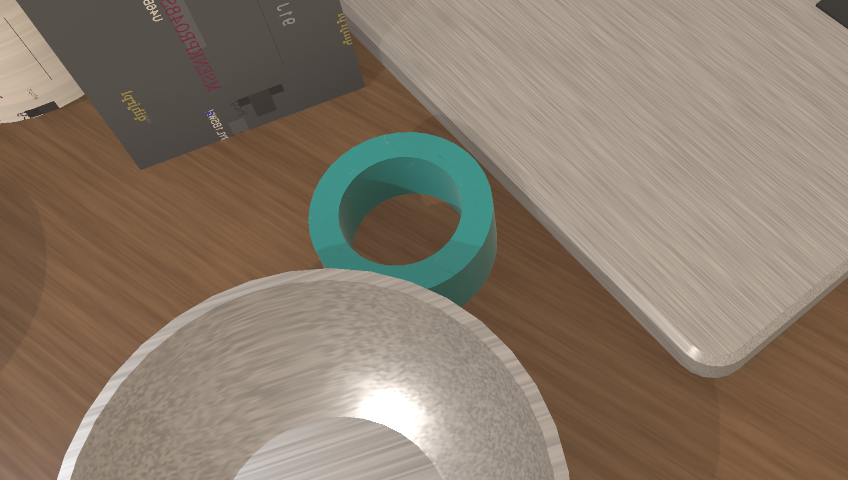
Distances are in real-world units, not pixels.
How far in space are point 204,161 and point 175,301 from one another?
4.5 cm

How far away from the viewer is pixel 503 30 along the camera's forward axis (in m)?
0.272

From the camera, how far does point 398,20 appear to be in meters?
0.279

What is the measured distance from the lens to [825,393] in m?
0.224

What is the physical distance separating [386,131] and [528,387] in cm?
10.5

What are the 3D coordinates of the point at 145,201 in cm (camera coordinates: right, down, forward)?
(-8.1, -1.1, 27.5)

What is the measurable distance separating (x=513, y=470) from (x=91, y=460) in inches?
3.66

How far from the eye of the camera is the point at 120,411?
0.212m

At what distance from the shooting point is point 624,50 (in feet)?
0.864

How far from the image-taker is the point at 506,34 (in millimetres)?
271

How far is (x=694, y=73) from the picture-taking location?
0.843 feet

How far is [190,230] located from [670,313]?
0.441 ft

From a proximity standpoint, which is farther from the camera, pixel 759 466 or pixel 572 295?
pixel 572 295

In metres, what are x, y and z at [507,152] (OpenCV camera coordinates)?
(0.022, -0.024, 0.253)

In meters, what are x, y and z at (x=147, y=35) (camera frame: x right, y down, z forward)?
(-0.070, -0.052, 0.237)

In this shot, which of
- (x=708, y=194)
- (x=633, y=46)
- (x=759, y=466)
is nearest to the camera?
(x=759, y=466)

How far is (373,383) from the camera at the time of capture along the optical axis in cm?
23.0

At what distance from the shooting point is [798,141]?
243mm

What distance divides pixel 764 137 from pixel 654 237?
0.042 meters

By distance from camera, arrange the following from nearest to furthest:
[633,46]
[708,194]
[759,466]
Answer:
[759,466] < [708,194] < [633,46]

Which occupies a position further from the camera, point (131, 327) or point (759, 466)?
point (131, 327)

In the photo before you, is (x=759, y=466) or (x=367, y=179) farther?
(x=367, y=179)

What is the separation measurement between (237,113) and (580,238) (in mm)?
106
